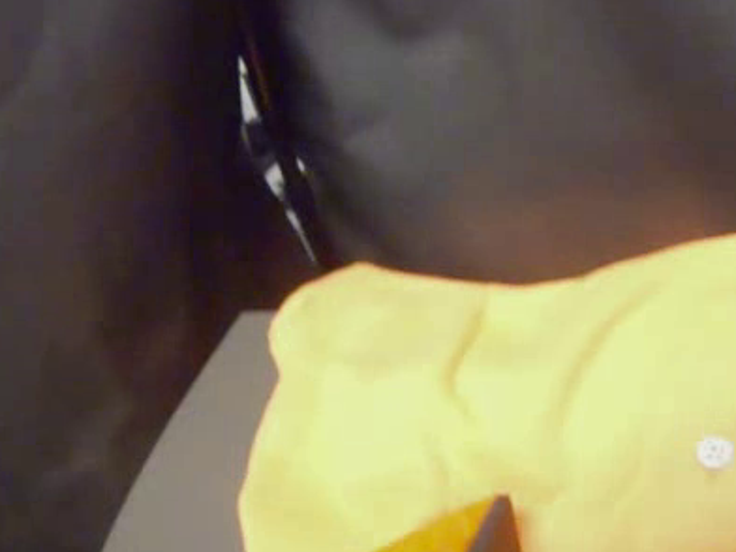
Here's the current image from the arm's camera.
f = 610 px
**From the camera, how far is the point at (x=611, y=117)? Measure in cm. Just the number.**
37.0

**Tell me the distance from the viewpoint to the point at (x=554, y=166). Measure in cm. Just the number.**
40.2

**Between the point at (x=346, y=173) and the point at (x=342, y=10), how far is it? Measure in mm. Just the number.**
131

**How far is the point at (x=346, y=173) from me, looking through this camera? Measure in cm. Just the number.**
44.5

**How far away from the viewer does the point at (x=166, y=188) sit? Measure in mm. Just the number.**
348

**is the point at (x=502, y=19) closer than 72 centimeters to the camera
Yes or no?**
yes

